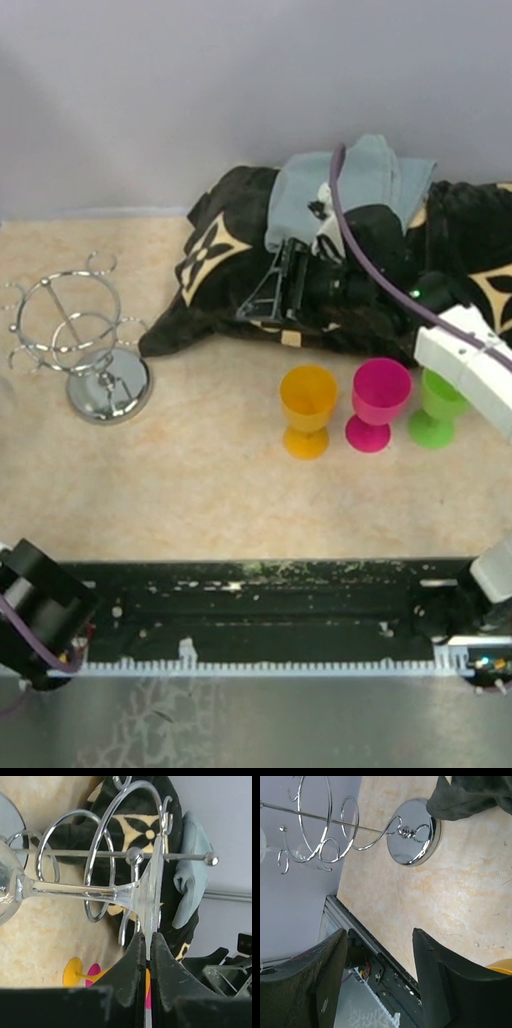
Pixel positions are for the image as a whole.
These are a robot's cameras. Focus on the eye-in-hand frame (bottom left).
Operator: Does the surface at (205, 861) appear deeper in the image than the surface at (21, 884)?
Robot: Yep.
Operator: How much further away from here is the surface at (180, 818) than the surface at (105, 861), in cm?
Robot: Approximately 13.7 centimetres.
Operator: What's the depth to the surface at (35, 914), in cm?
Robot: Its depth is about 50.2 centimetres.
Operator: Say the depth of the surface at (45, 878). I need it in cm.
Robot: Somewhere near 51.4 centimetres.
Operator: At what distance from the camera does the surface at (248, 958) appear, in cm?
Robot: Depth: 50.3 centimetres.
